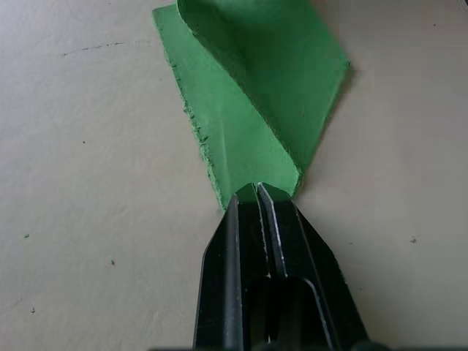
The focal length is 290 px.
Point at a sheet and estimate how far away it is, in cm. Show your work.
Location: (259, 96)
Edge pixels: (187, 114), (346, 57)
Size in pixels = sqrt((346 - 187)^2 + (114 - 57)^2) = 169 px
True size ≈ 7.5 cm
Distance from the camera = focal length * true size / size in pixels = 290 * 7.5 / 169 = 12.9 cm
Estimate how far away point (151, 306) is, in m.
0.091
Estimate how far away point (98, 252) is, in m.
0.100
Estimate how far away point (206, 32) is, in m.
0.127
